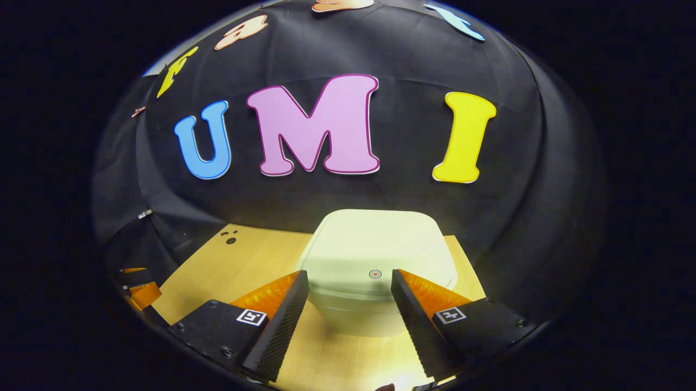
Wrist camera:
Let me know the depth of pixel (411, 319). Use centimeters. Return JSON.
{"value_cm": 8.0}
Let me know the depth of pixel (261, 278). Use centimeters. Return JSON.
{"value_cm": 47.5}
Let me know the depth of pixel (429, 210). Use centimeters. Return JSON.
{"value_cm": 53.1}
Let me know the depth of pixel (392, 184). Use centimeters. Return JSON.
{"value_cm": 48.7}
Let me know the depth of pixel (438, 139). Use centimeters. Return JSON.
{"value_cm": 38.0}
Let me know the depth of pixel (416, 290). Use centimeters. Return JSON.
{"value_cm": 10.4}
